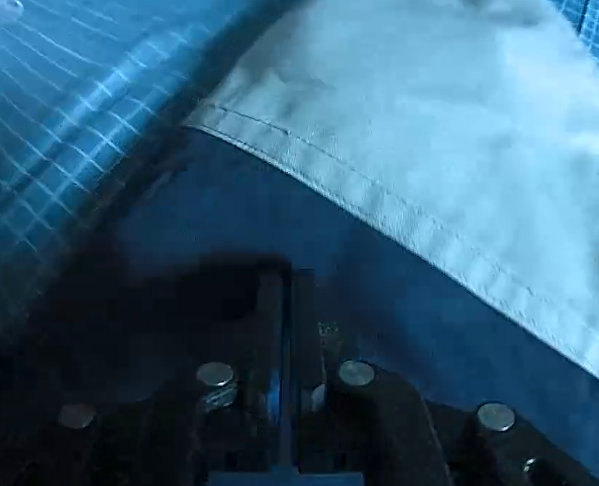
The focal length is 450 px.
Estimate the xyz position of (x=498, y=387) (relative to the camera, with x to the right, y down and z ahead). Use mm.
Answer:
(62, 47, 127)

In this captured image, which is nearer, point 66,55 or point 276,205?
point 276,205

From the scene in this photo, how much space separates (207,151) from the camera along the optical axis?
0.160 meters

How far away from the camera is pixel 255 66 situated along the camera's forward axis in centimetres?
17.0

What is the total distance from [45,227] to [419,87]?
0.178 m

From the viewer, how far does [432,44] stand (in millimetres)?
163

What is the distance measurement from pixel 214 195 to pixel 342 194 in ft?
0.147

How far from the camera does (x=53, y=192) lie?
0.199 m

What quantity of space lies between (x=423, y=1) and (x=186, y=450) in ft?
0.636

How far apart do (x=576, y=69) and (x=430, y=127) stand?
0.087m

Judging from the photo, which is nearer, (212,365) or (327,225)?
(212,365)

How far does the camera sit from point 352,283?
14.1cm

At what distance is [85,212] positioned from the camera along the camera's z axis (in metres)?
0.195

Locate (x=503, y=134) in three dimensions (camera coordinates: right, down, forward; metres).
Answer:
(0.076, -0.038, 0.150)

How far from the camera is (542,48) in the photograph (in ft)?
0.532

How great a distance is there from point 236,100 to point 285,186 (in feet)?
0.135

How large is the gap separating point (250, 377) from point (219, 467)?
0.065ft

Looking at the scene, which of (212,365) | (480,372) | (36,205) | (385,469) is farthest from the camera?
(36,205)

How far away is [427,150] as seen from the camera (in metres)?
0.148

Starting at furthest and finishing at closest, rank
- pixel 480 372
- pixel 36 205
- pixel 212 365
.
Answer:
pixel 36 205, pixel 480 372, pixel 212 365

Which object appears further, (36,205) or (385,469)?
(36,205)

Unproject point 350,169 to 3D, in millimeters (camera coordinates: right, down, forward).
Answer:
(17, -24, 148)

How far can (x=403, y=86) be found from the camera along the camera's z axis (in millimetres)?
156
